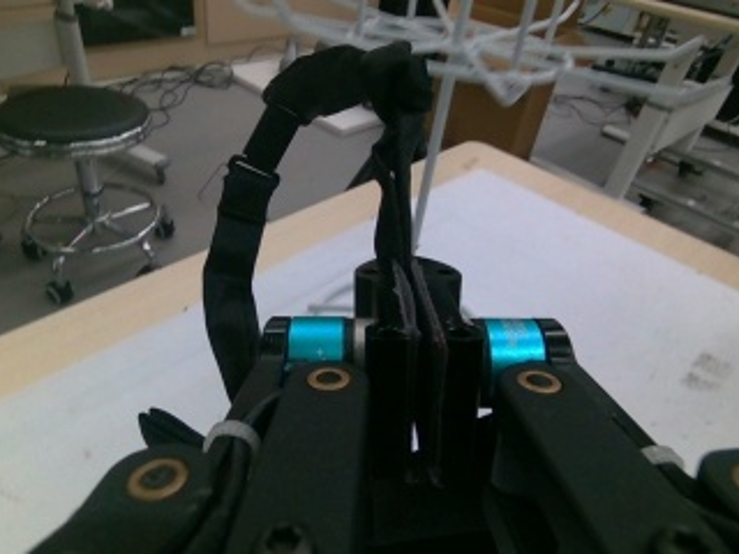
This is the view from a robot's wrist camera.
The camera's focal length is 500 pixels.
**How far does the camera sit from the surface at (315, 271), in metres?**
approximately 0.409 metres

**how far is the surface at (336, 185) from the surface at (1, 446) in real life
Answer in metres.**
approximately 1.662 metres

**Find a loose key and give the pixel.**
I can't tell, because I don't see any loose key.

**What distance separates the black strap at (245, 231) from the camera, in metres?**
approximately 0.133 metres

